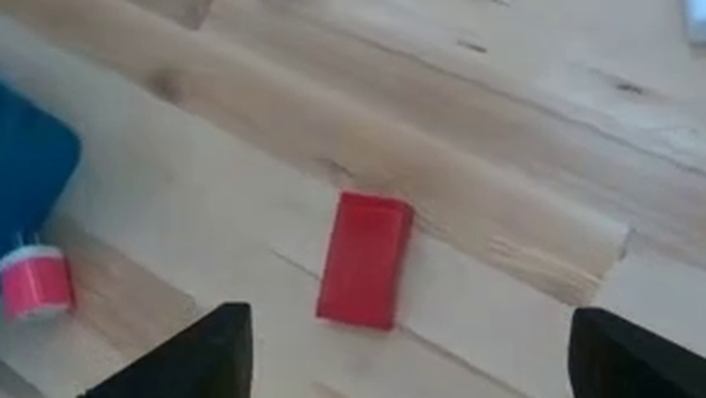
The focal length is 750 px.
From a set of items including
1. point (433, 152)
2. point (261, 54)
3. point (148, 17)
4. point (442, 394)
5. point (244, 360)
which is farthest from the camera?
point (148, 17)

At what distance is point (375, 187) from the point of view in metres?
0.378

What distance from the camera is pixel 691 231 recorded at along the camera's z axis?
0.326 m

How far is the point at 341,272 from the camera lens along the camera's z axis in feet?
1.168

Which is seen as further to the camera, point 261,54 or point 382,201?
point 261,54

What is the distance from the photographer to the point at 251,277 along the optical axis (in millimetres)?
389

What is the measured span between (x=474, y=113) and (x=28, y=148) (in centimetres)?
24.4

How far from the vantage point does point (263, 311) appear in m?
0.383

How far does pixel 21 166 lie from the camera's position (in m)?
0.412

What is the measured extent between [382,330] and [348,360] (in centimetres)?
2.3

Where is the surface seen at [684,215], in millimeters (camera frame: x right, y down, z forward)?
(145, 7, 328)

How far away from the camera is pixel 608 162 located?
34.4 centimetres

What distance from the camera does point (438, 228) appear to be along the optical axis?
0.363 metres

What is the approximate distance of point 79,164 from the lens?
1.452ft

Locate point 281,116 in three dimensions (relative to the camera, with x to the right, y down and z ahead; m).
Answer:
(-0.039, -0.045, 0.405)

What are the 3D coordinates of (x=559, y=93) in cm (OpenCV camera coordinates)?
(9.9, -5.0, 35.8)

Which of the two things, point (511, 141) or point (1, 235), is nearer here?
point (511, 141)

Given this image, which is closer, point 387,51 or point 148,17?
point 387,51

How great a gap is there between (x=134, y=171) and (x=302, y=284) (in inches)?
4.98

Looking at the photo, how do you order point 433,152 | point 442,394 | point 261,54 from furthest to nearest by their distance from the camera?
point 261,54, point 433,152, point 442,394

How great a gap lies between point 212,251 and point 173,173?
0.053m

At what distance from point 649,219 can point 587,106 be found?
0.197 feet

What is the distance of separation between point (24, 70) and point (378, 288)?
0.931ft
